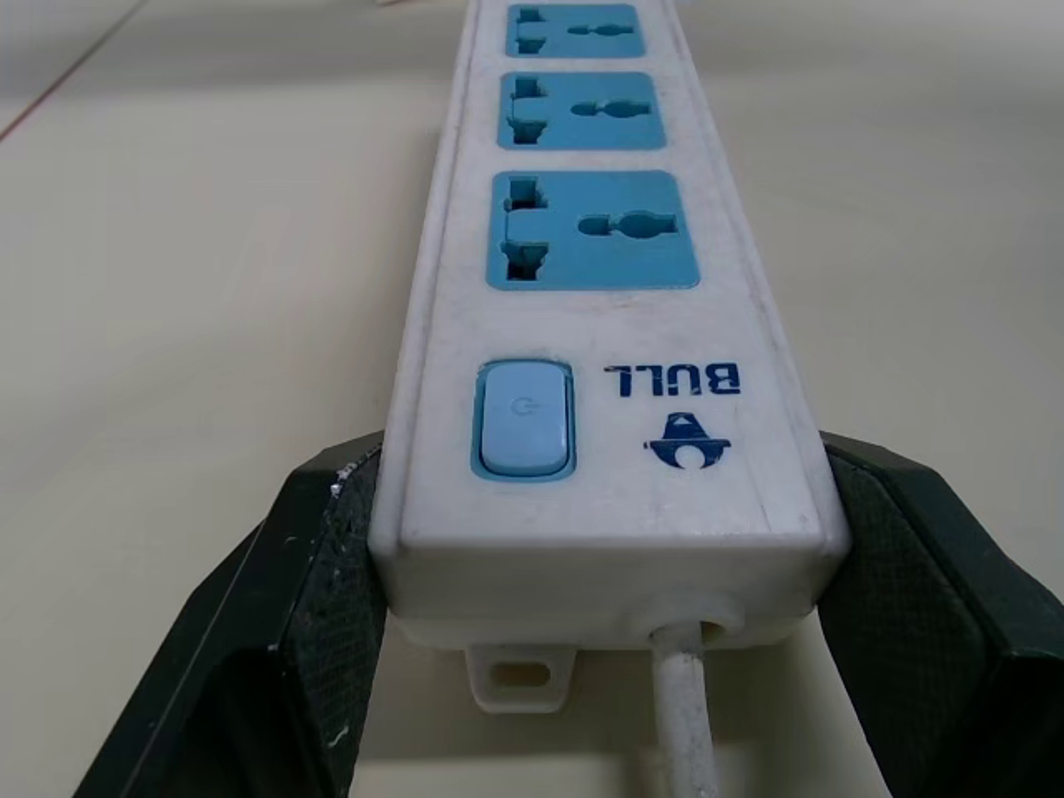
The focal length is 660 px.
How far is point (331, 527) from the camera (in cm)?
6.8
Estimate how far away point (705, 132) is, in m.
0.128
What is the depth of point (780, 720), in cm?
8.8
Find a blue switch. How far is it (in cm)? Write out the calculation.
Pixel: (526, 394)
Edges: (477, 420), (571, 420)
Size in the image = 571 - 477 = 94 px
Real size ≈ 1.1 cm
Depth = focal length × real size / size in the image = 660 × 1.1 / 94 = 7.7 cm
